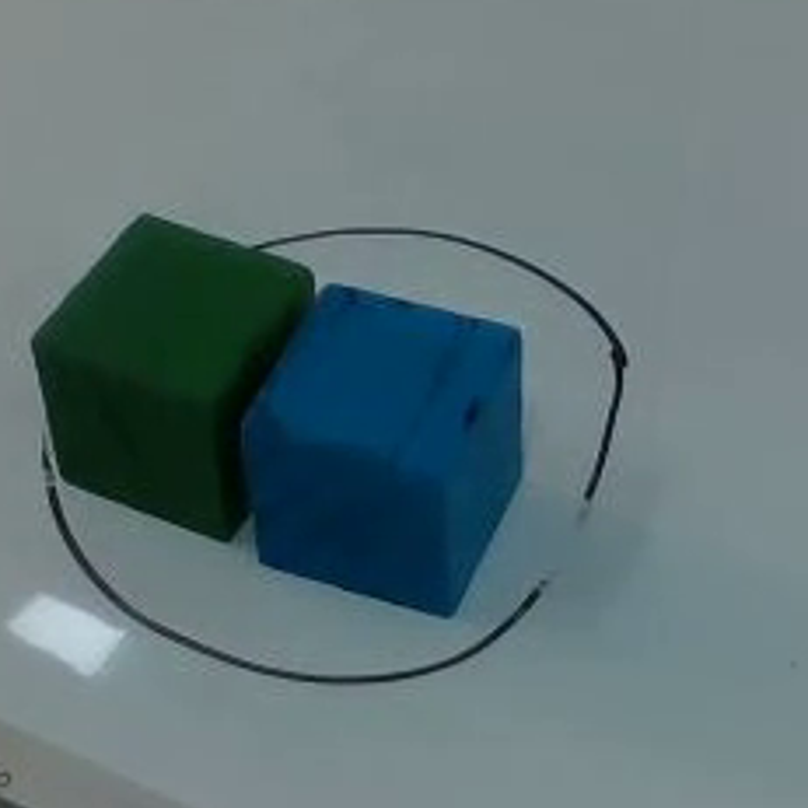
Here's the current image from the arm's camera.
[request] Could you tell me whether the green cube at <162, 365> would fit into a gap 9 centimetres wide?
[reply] Yep
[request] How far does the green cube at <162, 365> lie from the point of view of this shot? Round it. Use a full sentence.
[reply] The range from the camera to the green cube at <162, 365> is 49 centimetres.
